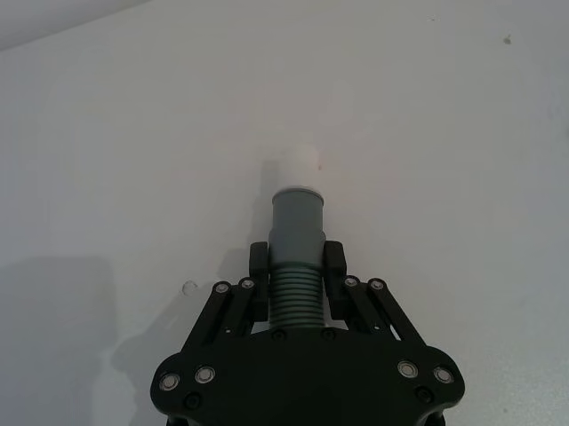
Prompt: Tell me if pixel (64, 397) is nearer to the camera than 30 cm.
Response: yes

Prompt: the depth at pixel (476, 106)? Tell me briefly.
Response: Approximately 22 cm.

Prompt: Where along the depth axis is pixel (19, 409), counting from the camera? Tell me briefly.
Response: Looks like 16 cm.

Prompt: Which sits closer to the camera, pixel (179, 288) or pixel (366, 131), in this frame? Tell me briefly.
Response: Looks like pixel (179, 288).

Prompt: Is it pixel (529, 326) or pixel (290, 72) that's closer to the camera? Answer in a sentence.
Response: Pixel (529, 326) is closer.

